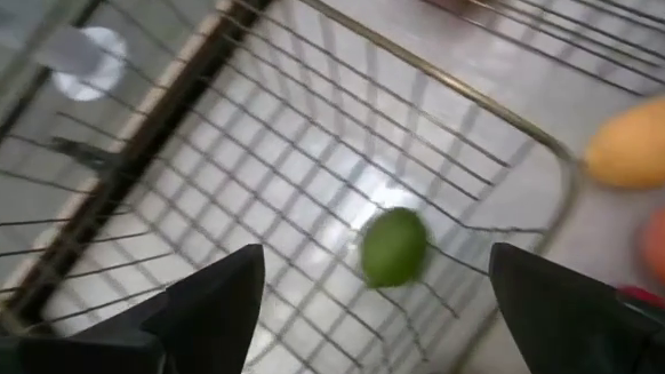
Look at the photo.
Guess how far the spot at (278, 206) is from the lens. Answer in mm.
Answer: ~299 millimeters.
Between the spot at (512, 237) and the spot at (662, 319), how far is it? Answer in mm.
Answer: ~210 millimeters.
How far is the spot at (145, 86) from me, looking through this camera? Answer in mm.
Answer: ~332 millimeters.
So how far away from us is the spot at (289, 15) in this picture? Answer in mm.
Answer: ~328 millimeters.
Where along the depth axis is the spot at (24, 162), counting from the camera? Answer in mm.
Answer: ~356 millimeters.
